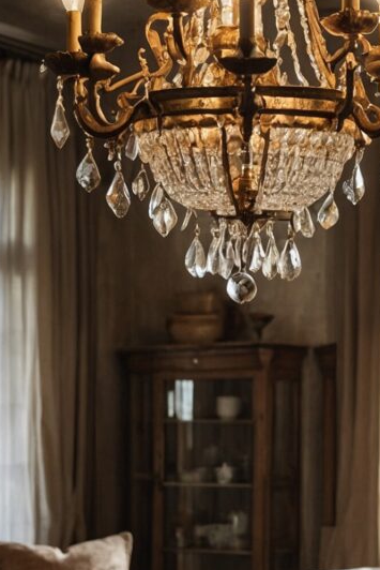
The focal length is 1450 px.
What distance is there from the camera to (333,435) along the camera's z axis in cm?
783

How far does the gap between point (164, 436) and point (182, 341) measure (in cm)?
55

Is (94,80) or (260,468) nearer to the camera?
(94,80)

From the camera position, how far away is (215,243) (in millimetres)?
4080

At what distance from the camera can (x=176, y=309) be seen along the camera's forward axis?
853 cm

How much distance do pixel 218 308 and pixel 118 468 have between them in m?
1.20

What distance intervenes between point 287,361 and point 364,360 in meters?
0.56

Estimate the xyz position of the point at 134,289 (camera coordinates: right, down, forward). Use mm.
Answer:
(-340, 30, 8879)

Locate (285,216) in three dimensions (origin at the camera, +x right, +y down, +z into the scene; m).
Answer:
(0.28, -0.20, 4.27)

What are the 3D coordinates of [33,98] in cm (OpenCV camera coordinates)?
(-87, -104, 813)

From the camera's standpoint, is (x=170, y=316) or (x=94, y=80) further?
(x=170, y=316)

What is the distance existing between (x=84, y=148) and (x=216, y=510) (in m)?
2.35

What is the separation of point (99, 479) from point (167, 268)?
1322 millimetres

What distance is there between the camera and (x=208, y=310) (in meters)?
8.23

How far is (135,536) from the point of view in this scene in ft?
27.4

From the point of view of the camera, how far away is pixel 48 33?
815 cm

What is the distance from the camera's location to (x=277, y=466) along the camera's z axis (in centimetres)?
789

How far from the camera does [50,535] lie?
793 cm

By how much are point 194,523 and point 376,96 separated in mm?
2547

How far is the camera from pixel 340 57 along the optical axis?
3976mm

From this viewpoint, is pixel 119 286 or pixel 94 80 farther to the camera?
pixel 119 286
